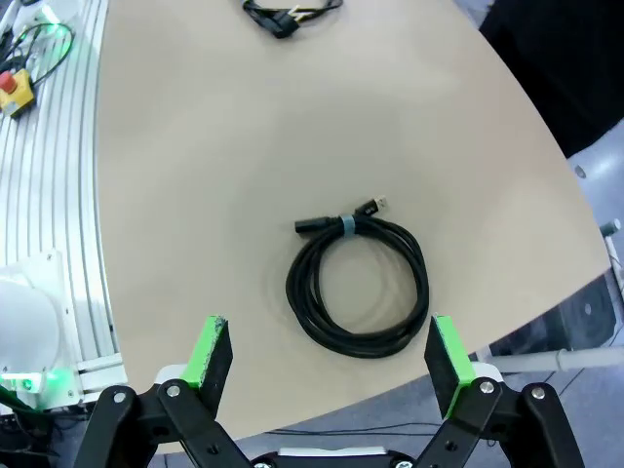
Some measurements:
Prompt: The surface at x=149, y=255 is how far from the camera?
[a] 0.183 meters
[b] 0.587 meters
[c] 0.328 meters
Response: [c] 0.328 meters

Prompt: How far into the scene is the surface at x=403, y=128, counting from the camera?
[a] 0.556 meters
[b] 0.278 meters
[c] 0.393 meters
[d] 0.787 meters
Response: [c] 0.393 meters

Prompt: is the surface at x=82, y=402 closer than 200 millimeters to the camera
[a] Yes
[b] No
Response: [b] No

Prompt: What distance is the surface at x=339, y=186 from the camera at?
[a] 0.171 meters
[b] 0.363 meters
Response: [b] 0.363 meters

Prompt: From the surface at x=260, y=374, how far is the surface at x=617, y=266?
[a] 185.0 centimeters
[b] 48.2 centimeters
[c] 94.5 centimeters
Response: [a] 185.0 centimeters

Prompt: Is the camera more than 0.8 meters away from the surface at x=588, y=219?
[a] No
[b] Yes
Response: [a] No

